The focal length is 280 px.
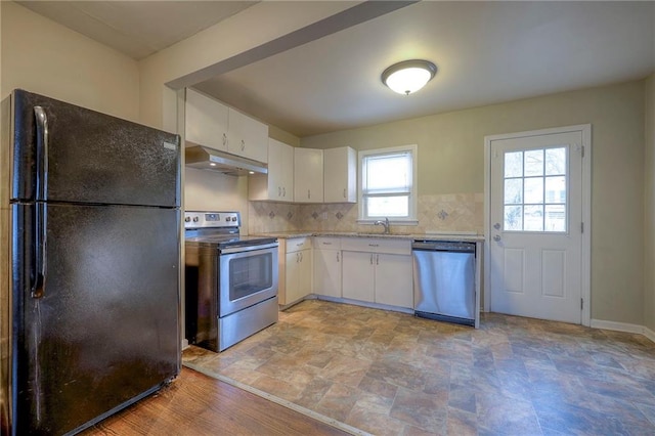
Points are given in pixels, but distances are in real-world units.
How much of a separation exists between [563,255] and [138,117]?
419 cm

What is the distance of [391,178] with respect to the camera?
12.3 ft

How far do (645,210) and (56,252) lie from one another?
439cm

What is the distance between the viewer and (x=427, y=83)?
103 inches

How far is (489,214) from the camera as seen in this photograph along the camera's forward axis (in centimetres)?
315

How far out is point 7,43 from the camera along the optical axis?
63.1 inches

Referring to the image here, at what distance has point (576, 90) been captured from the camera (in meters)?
2.80

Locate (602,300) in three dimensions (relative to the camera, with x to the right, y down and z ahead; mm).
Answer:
(2706, 811, 2729)

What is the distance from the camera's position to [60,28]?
71.2 inches

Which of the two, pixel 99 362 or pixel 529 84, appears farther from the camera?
pixel 529 84

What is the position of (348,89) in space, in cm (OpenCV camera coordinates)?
(21, -127, 274)

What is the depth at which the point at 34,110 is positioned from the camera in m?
1.20

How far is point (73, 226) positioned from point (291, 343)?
1.75 metres

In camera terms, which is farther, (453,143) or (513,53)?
(453,143)

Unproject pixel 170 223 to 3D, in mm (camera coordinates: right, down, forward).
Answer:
(-995, 36, 1755)

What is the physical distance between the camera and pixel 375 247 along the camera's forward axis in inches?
128

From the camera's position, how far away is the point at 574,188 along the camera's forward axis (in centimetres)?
282

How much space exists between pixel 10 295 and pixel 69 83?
1451 mm

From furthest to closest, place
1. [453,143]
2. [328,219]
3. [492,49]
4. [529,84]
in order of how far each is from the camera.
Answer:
[328,219] > [453,143] > [529,84] > [492,49]

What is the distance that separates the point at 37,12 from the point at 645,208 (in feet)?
16.2

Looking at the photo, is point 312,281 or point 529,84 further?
point 312,281

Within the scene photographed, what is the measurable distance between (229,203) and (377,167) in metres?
2.00

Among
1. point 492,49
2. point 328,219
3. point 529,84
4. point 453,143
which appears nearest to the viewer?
point 492,49
